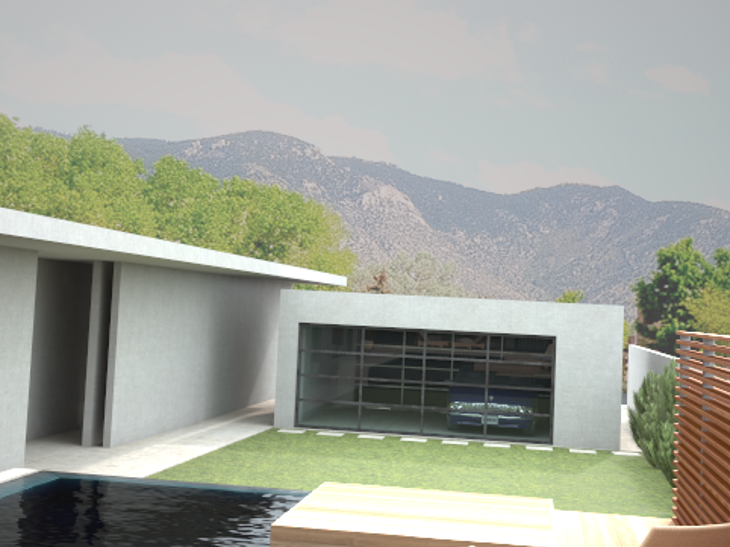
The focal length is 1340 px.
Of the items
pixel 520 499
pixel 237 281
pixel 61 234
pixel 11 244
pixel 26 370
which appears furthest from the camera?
pixel 237 281

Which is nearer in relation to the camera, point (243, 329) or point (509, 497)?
point (509, 497)

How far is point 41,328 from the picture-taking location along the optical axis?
874 inches

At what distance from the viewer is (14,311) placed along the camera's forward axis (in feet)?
56.3

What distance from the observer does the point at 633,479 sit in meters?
21.5

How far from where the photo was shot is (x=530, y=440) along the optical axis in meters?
26.7

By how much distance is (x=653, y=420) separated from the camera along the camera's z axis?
21858 millimetres

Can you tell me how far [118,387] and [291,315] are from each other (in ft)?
20.0

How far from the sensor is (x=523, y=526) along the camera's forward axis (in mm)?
10278

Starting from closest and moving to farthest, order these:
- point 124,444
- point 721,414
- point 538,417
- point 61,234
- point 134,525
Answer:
point 721,414 → point 134,525 → point 61,234 → point 124,444 → point 538,417

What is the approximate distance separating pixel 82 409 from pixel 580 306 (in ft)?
32.1

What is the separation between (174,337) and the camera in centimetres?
2505

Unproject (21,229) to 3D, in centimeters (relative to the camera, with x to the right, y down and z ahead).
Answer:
(-346, -44, 1334)

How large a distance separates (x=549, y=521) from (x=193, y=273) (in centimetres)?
1641

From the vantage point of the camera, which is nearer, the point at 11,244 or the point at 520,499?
the point at 520,499

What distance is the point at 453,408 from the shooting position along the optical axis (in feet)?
88.3

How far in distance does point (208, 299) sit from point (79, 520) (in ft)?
55.0

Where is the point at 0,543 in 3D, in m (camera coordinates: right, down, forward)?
(-2.63, 1.94, 9.67)

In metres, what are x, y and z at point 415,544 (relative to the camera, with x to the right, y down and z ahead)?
(0.35, 1.88, 9.54)

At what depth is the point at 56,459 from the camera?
1946 centimetres

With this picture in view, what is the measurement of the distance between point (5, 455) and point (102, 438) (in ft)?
16.6

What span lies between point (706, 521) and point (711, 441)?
0.63 meters

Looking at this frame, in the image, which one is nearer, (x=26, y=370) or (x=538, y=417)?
(x=26, y=370)
